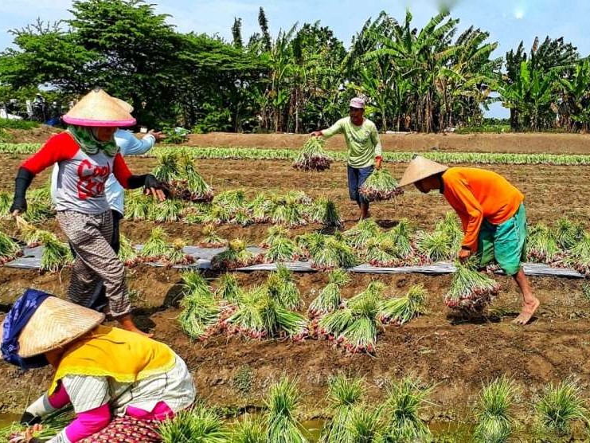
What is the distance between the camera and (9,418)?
140 inches

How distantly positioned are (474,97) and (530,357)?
83.5 ft

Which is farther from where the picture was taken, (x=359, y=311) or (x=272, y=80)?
(x=272, y=80)

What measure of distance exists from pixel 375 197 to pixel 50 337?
498cm

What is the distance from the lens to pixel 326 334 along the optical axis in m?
4.11

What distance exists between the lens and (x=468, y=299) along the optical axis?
14.1 ft

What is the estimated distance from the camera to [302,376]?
3.71 metres

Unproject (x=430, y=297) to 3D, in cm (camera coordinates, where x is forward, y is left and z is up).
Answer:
(523, -119, -67)

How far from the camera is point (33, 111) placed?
1228 inches

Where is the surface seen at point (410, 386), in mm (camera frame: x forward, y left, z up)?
(3383, -655, -937)

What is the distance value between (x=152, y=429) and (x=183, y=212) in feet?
17.2

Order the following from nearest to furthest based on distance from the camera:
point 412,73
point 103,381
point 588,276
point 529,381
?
point 103,381 → point 529,381 → point 588,276 → point 412,73

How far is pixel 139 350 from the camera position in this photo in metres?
2.53

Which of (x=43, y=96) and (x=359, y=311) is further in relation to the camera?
(x=43, y=96)

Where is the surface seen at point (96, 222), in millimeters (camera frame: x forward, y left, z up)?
(3951, 1304, -8)

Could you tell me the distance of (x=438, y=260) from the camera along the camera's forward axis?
19.3 ft

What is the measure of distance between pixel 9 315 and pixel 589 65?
2667 cm

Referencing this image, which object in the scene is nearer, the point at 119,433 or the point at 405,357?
the point at 119,433

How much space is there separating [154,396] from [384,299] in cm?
253

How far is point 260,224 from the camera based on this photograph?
737 cm

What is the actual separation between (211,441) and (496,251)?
107 inches

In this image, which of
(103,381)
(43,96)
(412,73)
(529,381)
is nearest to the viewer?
(103,381)

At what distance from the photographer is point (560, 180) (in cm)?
1272
